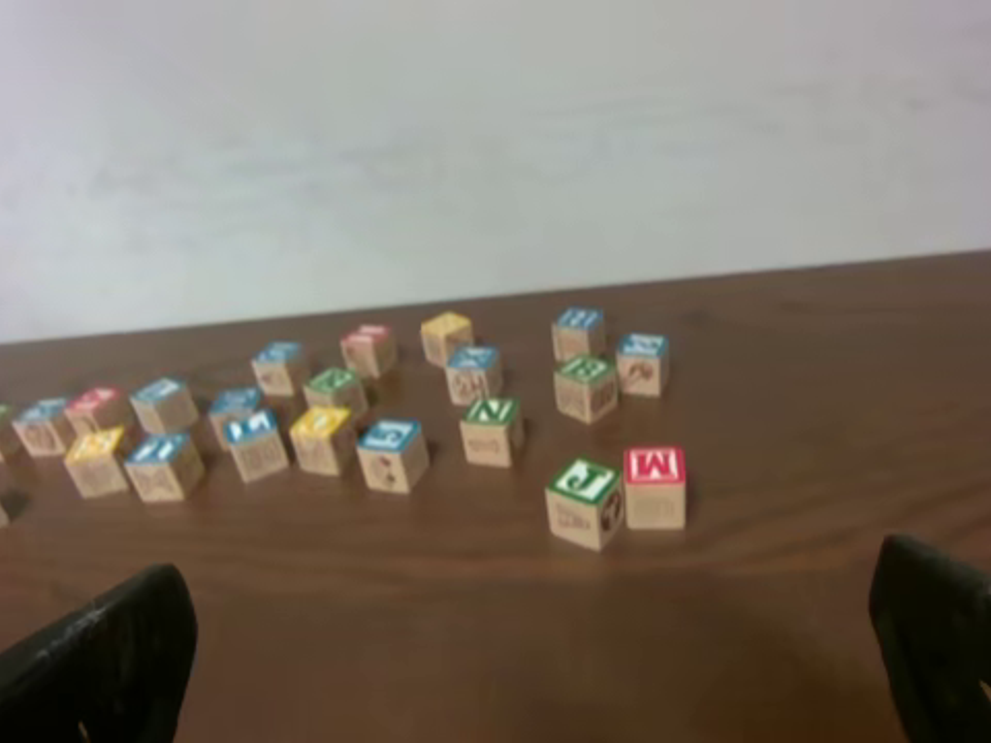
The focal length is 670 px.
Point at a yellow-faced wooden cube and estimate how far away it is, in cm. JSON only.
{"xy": [325, 426], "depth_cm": 41.3}
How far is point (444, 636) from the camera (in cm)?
30.2
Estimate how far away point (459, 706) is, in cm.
27.1
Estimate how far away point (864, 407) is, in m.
0.407
